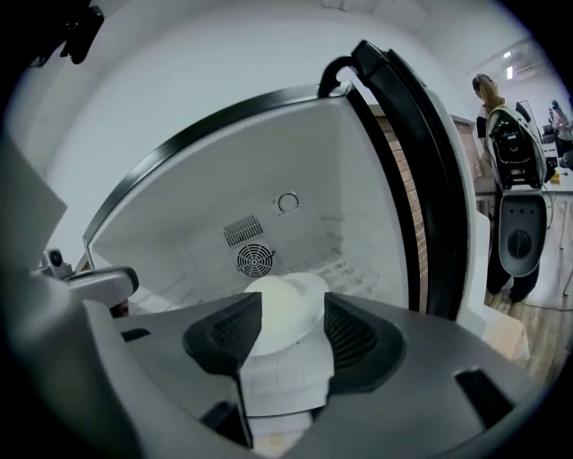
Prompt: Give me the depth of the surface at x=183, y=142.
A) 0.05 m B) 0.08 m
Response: B

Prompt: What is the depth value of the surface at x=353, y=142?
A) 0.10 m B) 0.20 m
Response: A

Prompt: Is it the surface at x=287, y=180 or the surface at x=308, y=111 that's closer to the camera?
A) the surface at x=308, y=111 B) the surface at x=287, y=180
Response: A

